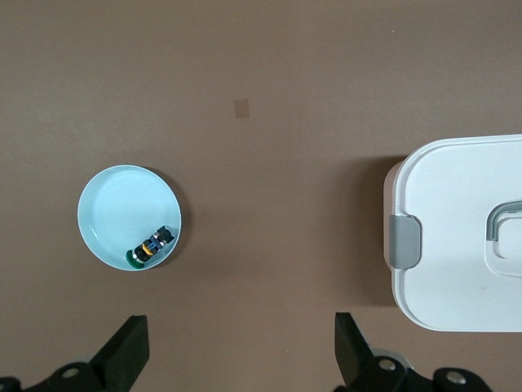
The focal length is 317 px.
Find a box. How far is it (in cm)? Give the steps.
Position in the image: (456, 237)
Endpoints: (453, 139), (453, 331)
Apparent size = 331 − 139 = 192 px
Real size ≈ 23.2 cm
Depth = focal length × real size / apparent size = 317 × 23.2 / 192 = 38.3 cm
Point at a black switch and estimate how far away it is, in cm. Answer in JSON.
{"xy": [149, 246], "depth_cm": 52.2}
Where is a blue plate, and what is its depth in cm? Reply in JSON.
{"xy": [114, 212], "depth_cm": 55.9}
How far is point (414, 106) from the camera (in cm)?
49.7
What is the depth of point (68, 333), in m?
0.599
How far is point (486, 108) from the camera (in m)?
0.488
